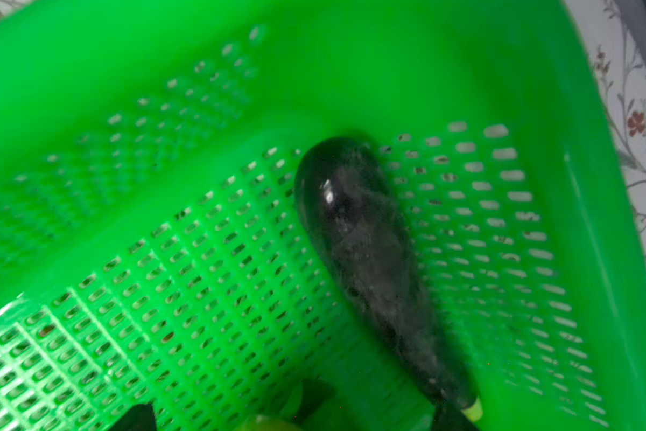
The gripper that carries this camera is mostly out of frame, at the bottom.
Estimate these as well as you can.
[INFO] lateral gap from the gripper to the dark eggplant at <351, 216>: Right: 2.4 cm.
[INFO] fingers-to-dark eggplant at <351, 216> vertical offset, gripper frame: Up: 2.5 cm.
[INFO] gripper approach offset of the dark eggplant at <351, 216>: 6.4 cm.
